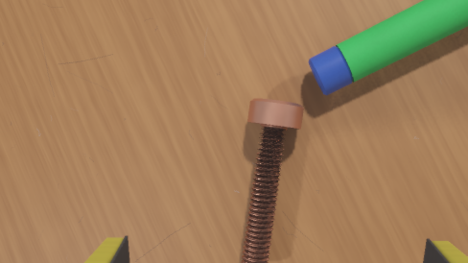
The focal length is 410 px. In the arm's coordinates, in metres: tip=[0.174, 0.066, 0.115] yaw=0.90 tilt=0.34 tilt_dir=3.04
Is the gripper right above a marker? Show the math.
Marker: pixel (433, 18)
Spot straight below the gripper: (291, 214)
Gap right in the picture ≈ 0.054 m
Gap up in the picture ≈ 0.081 m
Picture right, in the arm's axes = (cos(yaw), sin(yaw)) = (cos(0.90), sin(0.90)) = (0.622, 0.783)
Picture up, in the arm's axes = (-sin(yaw), cos(yaw)) = (-0.783, 0.622)
Move = gap right * picture right + gap up * picture up = 0.054 * (0.622, 0.783) + 0.081 * (-0.783, 0.622) = (-0.030, 0.093) m
New position = tip + move = (0.174, 0.066) + (-0.030, 0.093) = (0.144, 0.159) m
Distance to move = sqrt((-0.030)^2 + 0.093^2) = 0.098 m
Lined up (within 0.02 m)? 0.098 >= 0.02, so no
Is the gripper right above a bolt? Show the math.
Bolt: pixel (266, 179)
Spot straight below the gripper: (291, 214)
Gap right in the picture ≈ -0.009 m
Gap up in the picture ≈ 0.017 m
Picture right, in the arm's axes = (cos(yaw), sin(yaw)) = (cos(0.90), sin(0.90)) = (0.622, 0.783)
Picture up, in the arm's axes = (-sin(yaw), cos(yaw)) = (-0.783, 0.622)
Move = gap right * picture right + gap up * picture up = -0.009 * (0.622, 0.783) + 0.017 * (-0.783, 0.622) = (-0.019, 0.004) m
New position = tip + move = (0.174, 0.066) + (-0.019, 0.004) = (0.155, 0.070) m
Distance to move = sqrt((-0.019)^2 + 0.004^2) = 0.019 m
Lined up (within 0.02 m)? 0.019 < 0.02, so yes
